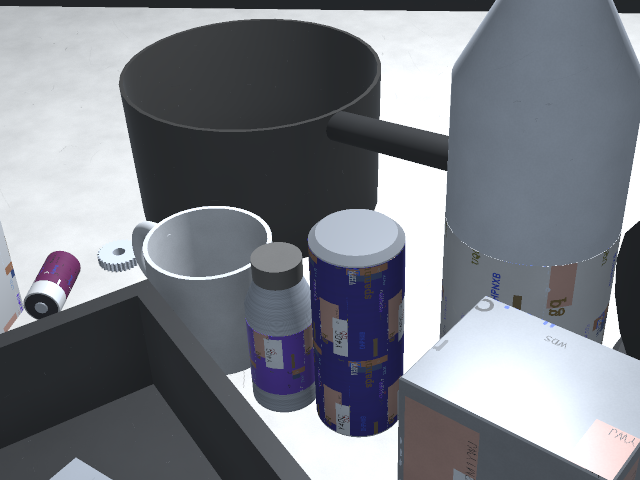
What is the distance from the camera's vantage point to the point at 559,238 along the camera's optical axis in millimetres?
449

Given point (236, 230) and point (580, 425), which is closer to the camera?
point (580, 425)

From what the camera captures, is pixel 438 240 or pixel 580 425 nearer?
pixel 580 425

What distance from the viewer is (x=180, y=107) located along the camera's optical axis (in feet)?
2.739

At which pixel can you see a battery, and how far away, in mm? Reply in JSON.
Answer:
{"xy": [52, 285], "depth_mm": 678}

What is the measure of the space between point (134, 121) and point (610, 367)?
426 mm

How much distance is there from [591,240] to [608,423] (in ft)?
0.373

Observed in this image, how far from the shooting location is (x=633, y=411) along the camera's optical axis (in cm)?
37.2

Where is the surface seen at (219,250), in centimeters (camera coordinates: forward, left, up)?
(67.2, 6.9, -0.7)

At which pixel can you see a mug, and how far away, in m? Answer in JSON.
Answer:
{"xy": [205, 255], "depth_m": 0.673}

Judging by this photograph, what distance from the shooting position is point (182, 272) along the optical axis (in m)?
0.671

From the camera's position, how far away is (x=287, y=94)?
858 mm

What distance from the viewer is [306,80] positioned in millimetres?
844

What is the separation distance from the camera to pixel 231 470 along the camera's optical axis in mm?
531

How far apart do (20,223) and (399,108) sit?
0.367m

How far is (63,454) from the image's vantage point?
57.6 centimetres

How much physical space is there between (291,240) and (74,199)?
210 mm

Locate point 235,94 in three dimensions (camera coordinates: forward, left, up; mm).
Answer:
(857, 75, 128)

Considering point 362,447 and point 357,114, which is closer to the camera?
point 362,447
